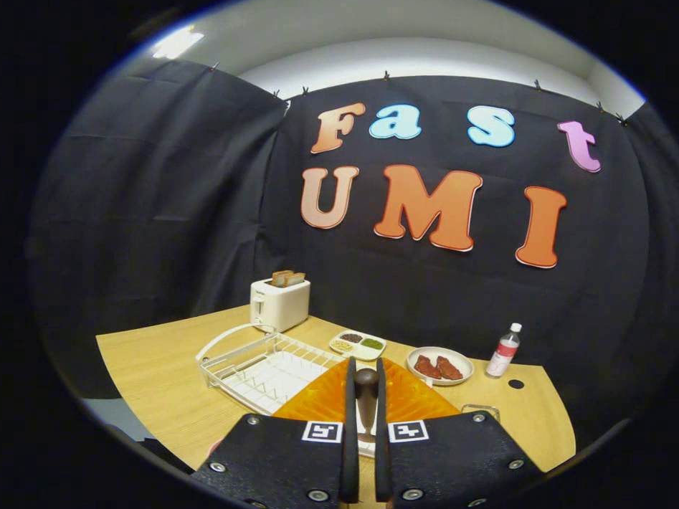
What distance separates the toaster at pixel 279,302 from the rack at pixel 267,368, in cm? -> 23.1 centimetres
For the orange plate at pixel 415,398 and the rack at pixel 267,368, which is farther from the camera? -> the rack
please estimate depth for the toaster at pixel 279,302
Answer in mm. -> 644 millimetres
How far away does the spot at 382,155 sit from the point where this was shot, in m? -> 0.831 metres
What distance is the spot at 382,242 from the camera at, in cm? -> 81.9 centimetres
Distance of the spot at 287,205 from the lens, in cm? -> 108.9 centimetres
